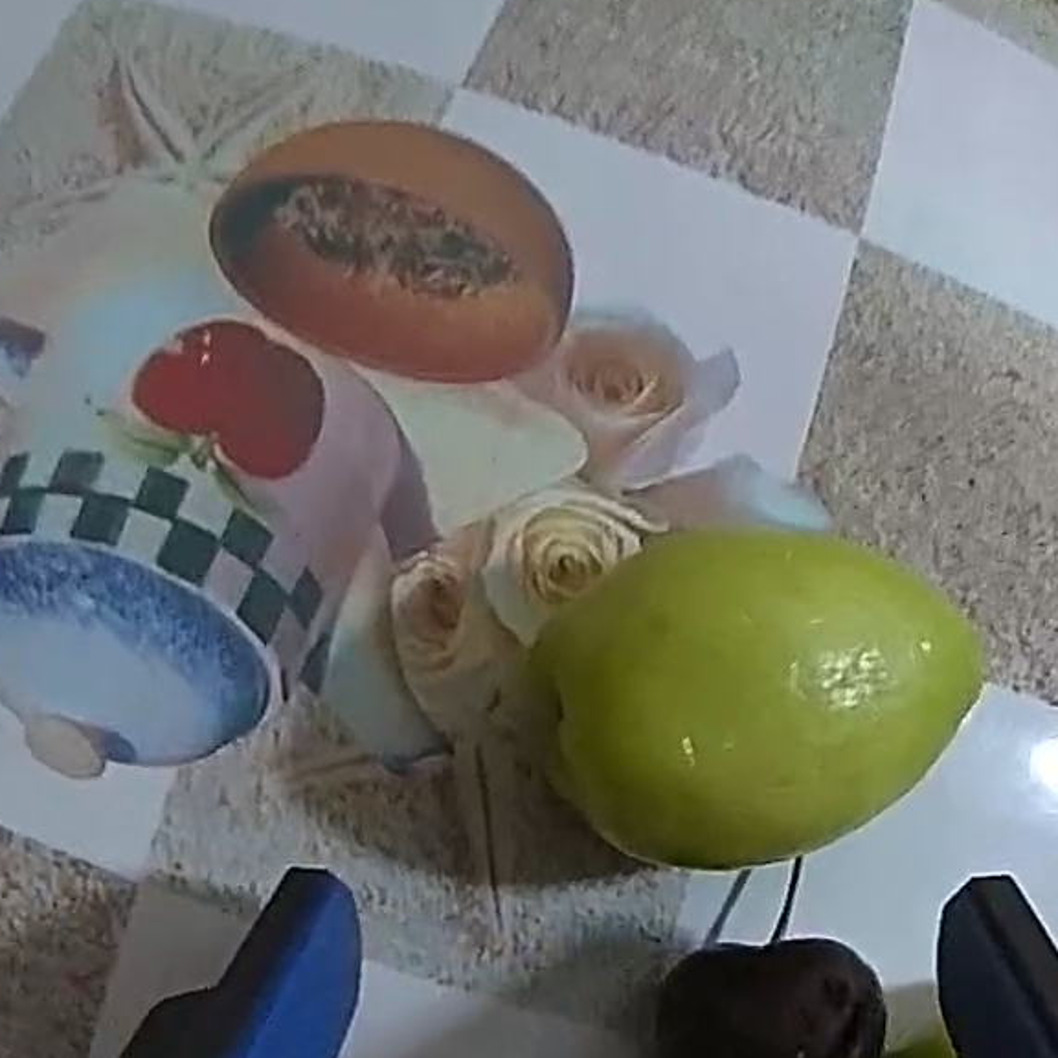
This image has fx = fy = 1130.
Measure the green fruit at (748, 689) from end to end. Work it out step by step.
Physical span ≈ 4.6 cm
Endpoints: (585, 815), (905, 569)
Span in the image = √((905 − 585)² + (815 − 569)²) = 404 px
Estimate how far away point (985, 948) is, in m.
0.10
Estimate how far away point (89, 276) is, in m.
0.14
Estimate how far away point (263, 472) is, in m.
0.14
